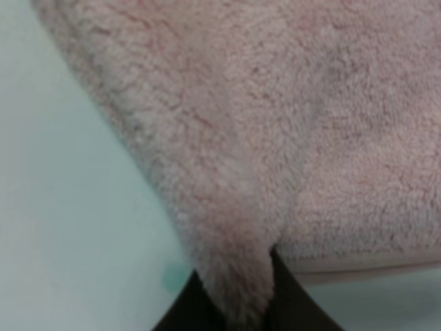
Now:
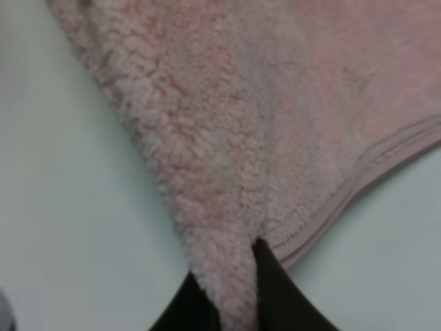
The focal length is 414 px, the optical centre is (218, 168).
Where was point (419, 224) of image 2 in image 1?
out of view
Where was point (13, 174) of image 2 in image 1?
out of view
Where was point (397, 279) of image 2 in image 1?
out of view
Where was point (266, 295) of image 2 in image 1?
on the gripper
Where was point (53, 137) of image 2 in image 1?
out of view
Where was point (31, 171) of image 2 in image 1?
out of view
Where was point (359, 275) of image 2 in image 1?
out of view
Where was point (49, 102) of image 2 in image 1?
out of view
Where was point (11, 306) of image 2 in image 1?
out of view
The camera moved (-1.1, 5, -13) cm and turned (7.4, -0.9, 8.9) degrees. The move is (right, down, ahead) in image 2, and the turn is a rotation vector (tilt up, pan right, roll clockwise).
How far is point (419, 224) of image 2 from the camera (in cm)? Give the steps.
Match in image 1: out of view, so can't triangulate
Depth ≈ 25.6 cm
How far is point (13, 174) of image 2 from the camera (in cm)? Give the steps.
Match in image 1: out of view, so can't triangulate
Depth ≈ 23.6 cm
